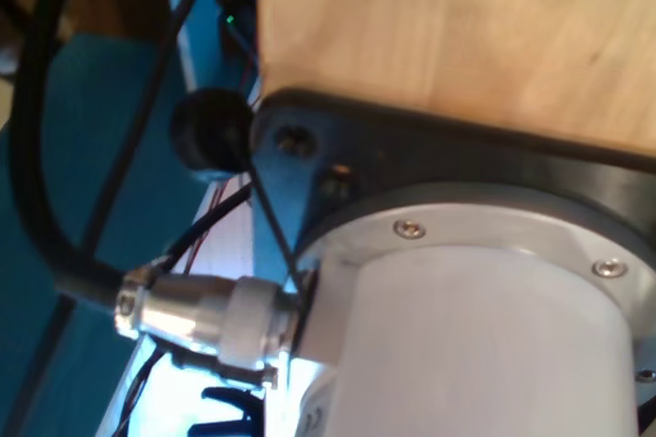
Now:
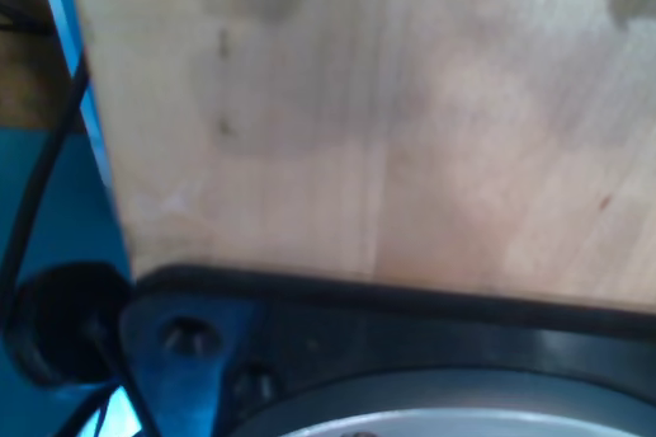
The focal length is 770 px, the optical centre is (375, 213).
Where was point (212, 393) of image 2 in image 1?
[306, 191]
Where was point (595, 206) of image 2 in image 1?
[587, 61]
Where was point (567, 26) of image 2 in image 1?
out of view
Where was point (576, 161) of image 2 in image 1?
[575, 25]
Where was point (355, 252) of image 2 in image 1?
[418, 86]
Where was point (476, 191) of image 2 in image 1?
[505, 43]
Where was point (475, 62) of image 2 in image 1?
out of view
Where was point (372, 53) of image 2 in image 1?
out of view
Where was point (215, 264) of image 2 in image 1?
[319, 89]
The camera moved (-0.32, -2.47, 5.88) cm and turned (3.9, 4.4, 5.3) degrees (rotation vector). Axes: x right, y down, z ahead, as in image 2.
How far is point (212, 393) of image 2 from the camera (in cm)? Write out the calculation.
Same point in image 1: (306, 191)
Lens distortion: small
Without the rotation = (306, 191) rotated by (-3.9, -4.4, -5.3) degrees = (247, 253)
Shift in y = 253 - 393 = -140 px
Pixels from centre = 253 - 213 = 40 px
Depth = (focal length * move down - pixels from centre * move ahead) / shift = (770 * (-2.47) - 40 * 5.88) / (-140) = (-1901.9 - 235.2) / (-140) = -2137.1 / (-140) = 15.3 cm
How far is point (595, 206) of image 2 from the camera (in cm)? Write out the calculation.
Same point in image 1: (587, 61)
Lens distortion: small
Without the rotation = (587, 61) rotated by (-3.9, -4.4, -5.3) degrees = (511, 101)
Shift in y = 101 - 206 = -105 px
Pixels from centre = 101 - 213 = -112 px
Depth = (focal length * move down - pixels from centre * move ahead) / shift = (770 * (-2.47) - (-112) * 5.88) / (-105) = (-1901.9 - (-658.56)) / (-105) = -1243.34 / (-105) = 11.8 cm
